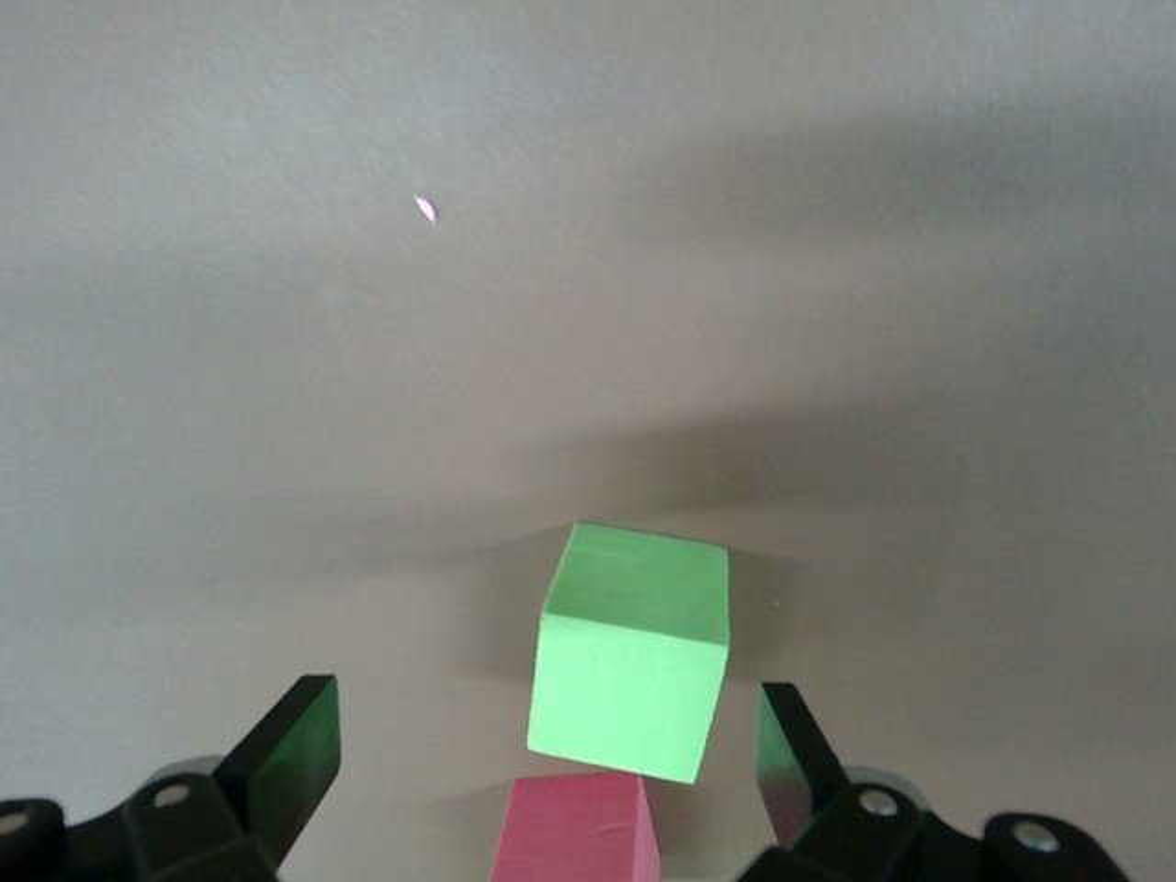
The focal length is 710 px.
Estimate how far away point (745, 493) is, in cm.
26.4
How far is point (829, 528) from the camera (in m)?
0.266
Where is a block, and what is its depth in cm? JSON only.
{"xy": [634, 625], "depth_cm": 22.3}
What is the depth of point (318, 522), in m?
0.284
